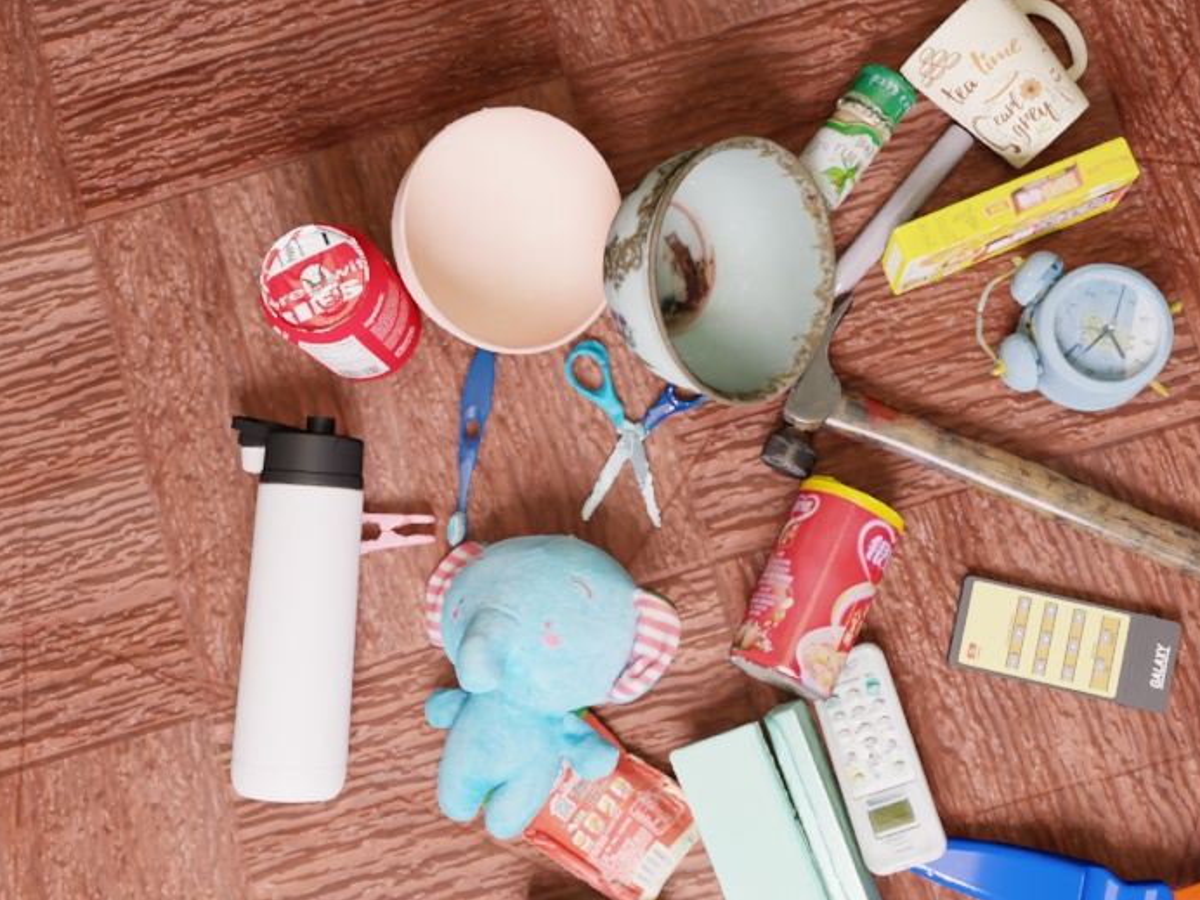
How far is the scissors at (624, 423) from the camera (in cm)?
100.9
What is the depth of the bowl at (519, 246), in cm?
98.8
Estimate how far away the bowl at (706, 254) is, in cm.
97.0
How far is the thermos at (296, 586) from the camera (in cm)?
98.1
